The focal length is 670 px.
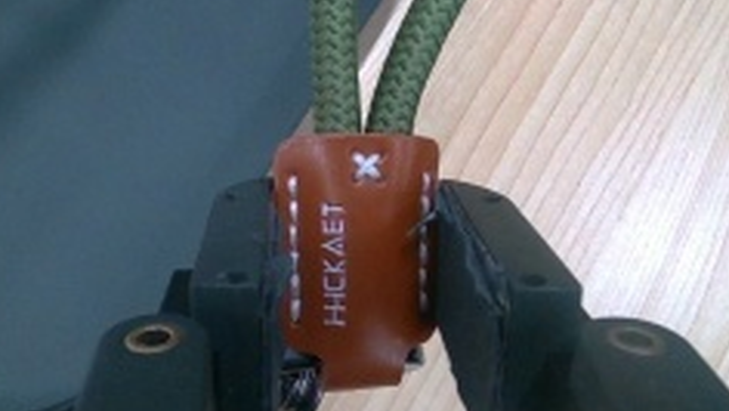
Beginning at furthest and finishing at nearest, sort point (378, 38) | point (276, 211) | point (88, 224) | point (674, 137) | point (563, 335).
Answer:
point (674, 137) → point (378, 38) → point (88, 224) → point (276, 211) → point (563, 335)

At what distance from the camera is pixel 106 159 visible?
0.776 ft

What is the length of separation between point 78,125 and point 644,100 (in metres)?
0.222

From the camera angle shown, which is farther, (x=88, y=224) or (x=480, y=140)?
(x=480, y=140)

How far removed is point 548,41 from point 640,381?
0.752 feet

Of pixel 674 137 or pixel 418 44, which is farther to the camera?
pixel 674 137

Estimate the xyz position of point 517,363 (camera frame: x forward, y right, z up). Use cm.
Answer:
(8.1, 1.8, -1.9)

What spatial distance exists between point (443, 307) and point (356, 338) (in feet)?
0.046

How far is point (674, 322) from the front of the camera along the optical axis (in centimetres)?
27.4

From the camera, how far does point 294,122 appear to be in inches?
9.95

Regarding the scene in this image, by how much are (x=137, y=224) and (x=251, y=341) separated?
0.564ft

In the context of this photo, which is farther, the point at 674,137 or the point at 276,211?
the point at 674,137

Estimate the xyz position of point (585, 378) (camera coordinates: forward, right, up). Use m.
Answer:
(0.074, 0.024, -0.019)

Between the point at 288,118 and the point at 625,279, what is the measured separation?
5.78 inches

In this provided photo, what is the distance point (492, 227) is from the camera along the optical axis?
9.5 centimetres

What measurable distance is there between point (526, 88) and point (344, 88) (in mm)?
185

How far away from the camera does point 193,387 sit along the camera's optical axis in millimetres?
66

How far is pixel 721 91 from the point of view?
293mm

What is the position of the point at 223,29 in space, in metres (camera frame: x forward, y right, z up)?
(0.252, -0.053, 0.066)

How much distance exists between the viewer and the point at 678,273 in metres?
0.277

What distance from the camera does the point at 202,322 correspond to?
0.077 metres

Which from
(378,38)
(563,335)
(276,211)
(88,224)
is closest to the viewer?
(563,335)

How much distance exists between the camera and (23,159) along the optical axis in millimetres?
230
